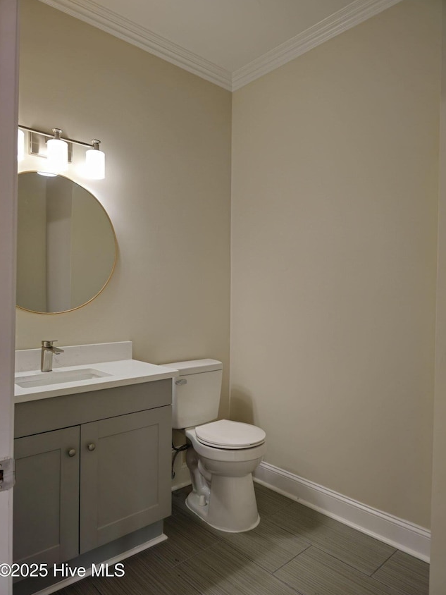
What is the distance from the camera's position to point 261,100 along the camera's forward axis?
9.28 ft

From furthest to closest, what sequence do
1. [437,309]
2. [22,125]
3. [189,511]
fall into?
[189,511] > [22,125] > [437,309]

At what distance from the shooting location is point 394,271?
2115mm

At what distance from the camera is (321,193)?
8.06 ft

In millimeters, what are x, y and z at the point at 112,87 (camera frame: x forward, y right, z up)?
(2372, -638, 1209)

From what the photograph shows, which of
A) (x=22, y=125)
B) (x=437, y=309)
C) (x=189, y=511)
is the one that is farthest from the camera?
(x=189, y=511)

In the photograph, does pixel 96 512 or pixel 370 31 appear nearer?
pixel 96 512

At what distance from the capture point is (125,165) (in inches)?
95.3

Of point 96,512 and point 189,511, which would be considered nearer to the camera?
point 96,512

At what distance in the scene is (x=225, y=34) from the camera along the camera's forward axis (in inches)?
98.1

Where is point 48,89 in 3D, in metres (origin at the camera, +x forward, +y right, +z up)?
(2.12, -0.90, 1.07)

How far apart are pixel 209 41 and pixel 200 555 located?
9.51ft

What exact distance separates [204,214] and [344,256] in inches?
40.6

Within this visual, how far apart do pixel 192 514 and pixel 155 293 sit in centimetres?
132

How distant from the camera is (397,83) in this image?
2.10 m

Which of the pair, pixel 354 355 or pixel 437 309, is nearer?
pixel 437 309

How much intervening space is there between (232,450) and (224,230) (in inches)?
60.6

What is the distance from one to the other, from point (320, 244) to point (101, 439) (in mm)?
1601

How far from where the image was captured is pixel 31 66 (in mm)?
2061

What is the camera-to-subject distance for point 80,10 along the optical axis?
86.6 inches

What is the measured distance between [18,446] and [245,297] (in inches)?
69.0

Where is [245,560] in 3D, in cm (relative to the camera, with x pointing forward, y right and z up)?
(197, 11, -126)

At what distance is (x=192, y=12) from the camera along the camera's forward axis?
89.7 inches
